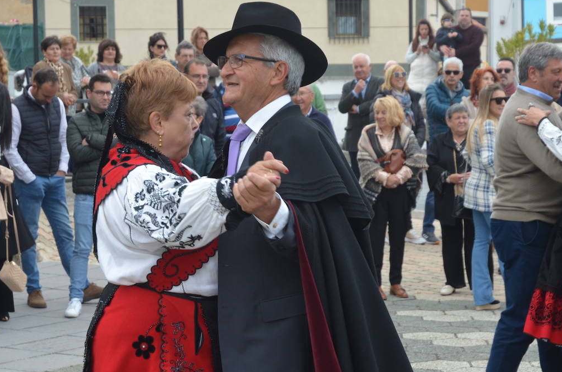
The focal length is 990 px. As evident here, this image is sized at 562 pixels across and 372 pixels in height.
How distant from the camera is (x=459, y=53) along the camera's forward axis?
17.1 meters

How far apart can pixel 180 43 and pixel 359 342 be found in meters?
8.76

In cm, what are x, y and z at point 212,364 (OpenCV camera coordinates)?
(-22, 58, 321)

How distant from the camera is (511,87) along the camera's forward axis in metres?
13.3

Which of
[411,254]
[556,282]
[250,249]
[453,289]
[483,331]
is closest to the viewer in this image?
[250,249]

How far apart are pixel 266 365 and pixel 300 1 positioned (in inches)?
1254

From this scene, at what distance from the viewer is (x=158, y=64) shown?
335 centimetres

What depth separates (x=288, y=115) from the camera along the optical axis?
328 centimetres

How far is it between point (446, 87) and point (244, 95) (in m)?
10.1

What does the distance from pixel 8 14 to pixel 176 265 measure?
114ft

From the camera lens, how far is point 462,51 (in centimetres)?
1708

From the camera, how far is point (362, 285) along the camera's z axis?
3160mm

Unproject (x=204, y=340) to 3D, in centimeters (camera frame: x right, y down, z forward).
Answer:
(-25, 50, 321)

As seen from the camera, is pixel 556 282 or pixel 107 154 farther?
pixel 556 282

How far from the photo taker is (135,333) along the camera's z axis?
3189 mm

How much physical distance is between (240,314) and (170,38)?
30.5m

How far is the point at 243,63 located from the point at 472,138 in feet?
18.7

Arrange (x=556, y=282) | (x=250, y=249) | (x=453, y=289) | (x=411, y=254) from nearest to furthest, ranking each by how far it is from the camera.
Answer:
(x=250, y=249)
(x=556, y=282)
(x=453, y=289)
(x=411, y=254)

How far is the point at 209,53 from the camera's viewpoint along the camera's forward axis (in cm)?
356

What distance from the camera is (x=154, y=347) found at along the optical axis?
318 cm

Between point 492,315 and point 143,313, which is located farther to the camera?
point 492,315

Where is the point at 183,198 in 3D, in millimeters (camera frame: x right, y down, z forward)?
(-292, 38, 2962)

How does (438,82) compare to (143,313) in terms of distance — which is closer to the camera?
(143,313)
